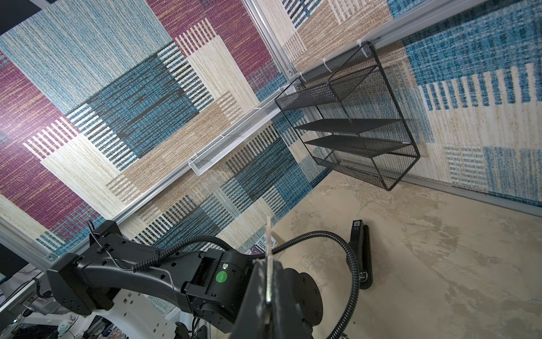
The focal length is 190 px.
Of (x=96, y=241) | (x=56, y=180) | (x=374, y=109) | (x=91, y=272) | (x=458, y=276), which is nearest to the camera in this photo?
(x=91, y=272)

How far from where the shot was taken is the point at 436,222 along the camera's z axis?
16.78 inches

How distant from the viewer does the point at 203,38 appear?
2.160 ft

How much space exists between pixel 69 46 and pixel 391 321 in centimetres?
101.8

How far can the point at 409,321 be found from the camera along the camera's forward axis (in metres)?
0.332

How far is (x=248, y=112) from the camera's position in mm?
723

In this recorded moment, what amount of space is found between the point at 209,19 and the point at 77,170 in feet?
2.080

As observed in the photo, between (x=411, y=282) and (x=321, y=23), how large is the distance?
60.0cm

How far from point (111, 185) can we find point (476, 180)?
1024 millimetres

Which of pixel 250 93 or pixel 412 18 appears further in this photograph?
pixel 250 93

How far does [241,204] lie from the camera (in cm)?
80.5

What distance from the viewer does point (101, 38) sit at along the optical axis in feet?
1.877

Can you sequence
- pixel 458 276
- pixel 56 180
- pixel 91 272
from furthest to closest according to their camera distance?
pixel 56 180 > pixel 458 276 > pixel 91 272

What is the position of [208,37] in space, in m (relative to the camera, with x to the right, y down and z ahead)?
(-0.208, -0.422, 0.663)

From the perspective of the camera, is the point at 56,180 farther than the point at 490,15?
Yes

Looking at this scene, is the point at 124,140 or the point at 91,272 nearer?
the point at 91,272

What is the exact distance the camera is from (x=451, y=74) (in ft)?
1.164

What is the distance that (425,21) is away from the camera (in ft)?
0.955

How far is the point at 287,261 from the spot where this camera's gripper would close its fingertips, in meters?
0.555

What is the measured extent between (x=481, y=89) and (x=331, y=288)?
0.470 m

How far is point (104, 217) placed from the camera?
65.5 cm

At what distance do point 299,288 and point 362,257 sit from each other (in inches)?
9.86

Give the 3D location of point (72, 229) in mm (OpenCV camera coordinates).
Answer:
(-650, 194, 631)

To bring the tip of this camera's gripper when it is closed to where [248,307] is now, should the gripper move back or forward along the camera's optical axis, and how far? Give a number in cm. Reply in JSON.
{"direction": "back", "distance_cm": 2.8}

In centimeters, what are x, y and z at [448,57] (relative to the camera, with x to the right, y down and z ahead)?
(32.4, -18.5, 34.3)

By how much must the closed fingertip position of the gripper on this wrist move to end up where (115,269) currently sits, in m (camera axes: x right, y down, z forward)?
(-0.208, 0.081, 0.167)

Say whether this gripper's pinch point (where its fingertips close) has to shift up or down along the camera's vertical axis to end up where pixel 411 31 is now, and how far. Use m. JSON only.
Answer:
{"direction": "up", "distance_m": 0.258}
